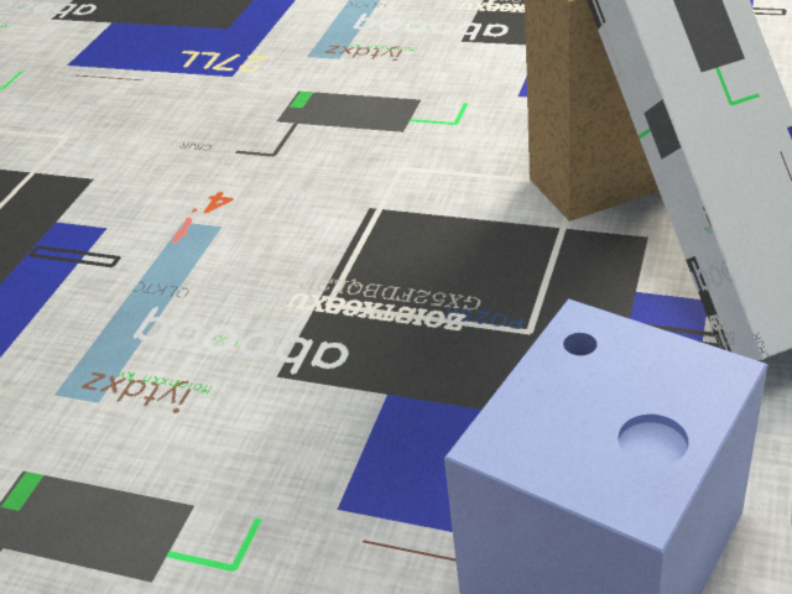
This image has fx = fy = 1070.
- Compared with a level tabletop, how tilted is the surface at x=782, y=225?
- 44°.
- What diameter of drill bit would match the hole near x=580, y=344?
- 0.9 centimeters.
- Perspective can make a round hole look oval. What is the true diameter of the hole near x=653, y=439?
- 1.7 centimeters.
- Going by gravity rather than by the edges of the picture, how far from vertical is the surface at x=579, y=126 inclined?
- 0°.
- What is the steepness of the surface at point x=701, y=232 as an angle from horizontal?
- 90°.
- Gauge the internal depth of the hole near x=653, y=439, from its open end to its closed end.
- 0.3 centimeters.
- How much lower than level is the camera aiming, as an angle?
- 40°.
